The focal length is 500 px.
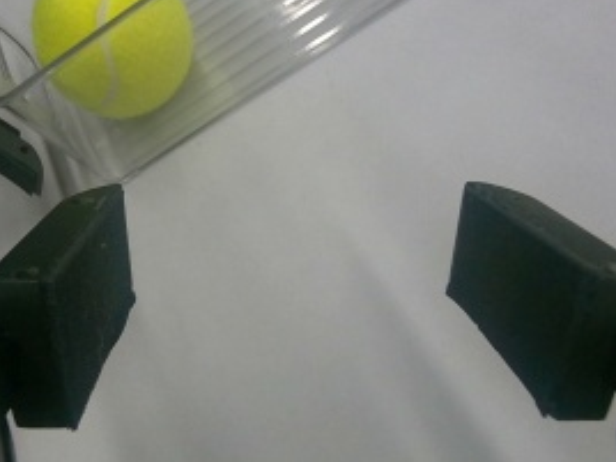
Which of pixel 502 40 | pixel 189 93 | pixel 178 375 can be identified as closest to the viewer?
pixel 178 375

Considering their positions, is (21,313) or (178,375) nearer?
(21,313)

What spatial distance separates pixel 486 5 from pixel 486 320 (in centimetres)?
17.0

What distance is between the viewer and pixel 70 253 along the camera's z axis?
2.86 inches

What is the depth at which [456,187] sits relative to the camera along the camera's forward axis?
0.19 meters

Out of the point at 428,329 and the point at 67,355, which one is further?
the point at 428,329

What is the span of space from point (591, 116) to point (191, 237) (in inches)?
6.27

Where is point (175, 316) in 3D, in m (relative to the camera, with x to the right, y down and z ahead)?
(-0.054, 0.035, 0.200)

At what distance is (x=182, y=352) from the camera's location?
193 millimetres

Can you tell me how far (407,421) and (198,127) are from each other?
0.499 ft

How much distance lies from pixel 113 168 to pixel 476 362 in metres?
0.18

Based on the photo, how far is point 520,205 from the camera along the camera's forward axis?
94 mm

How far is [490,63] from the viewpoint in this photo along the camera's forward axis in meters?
0.21

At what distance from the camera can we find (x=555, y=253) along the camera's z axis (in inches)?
3.12

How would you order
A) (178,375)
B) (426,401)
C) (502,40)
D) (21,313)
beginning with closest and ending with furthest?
1. (21,313)
2. (426,401)
3. (178,375)
4. (502,40)

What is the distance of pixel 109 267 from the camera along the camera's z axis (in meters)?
0.09

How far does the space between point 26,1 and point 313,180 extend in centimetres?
16.7

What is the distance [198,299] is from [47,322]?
0.13 metres

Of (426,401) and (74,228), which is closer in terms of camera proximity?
(74,228)

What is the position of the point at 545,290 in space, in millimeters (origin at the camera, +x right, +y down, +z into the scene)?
(36, 9, 81)

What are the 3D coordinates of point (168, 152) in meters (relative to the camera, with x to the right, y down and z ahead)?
(-0.066, -0.037, 0.231)

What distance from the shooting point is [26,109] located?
17.8 cm

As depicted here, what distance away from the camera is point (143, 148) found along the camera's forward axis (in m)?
0.23
